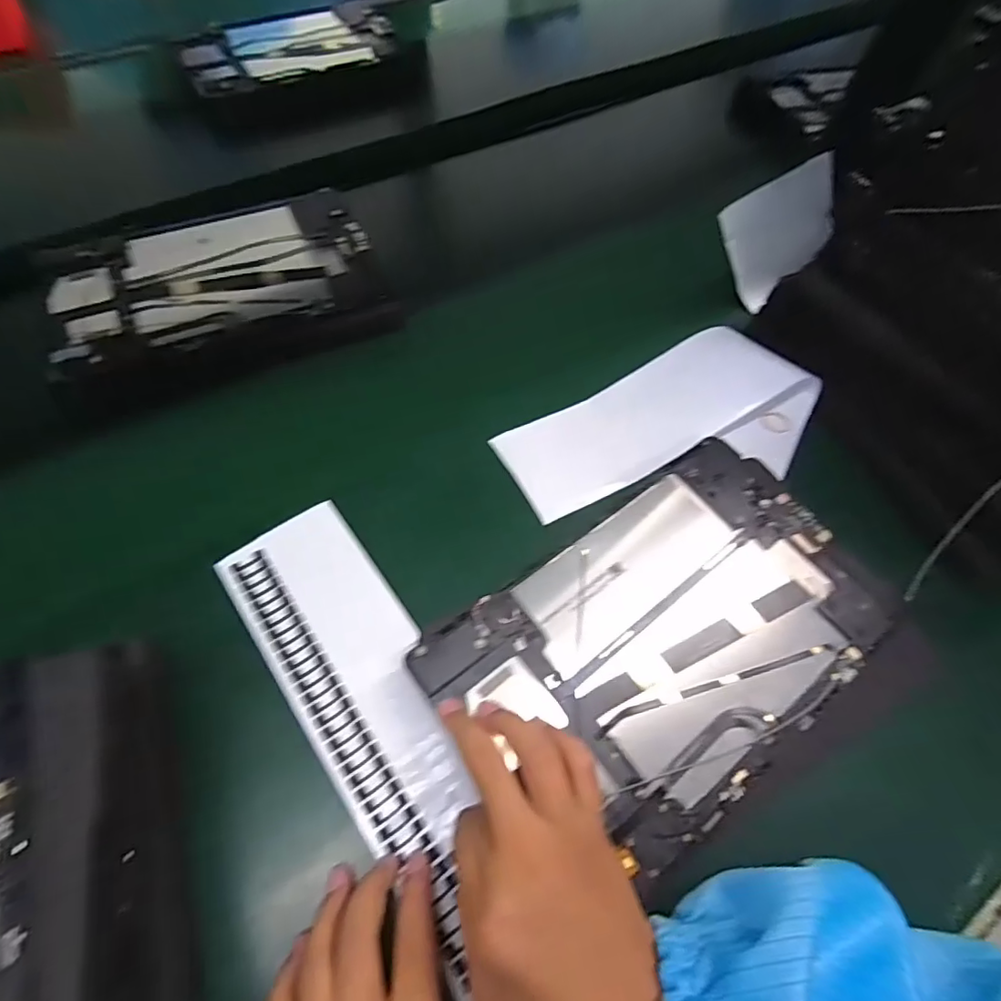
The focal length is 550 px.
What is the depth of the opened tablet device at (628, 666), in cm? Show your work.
Endpoints: (443, 701), (710, 438)
Actual size ≈ 20.3 cm
Apparent size = √((710 - 443)² + (701 - 438)²) = 375 px
Distance from the camera = focal length × actual size / apparent size = 550 × 20.3 / 375 = 29.8 cm
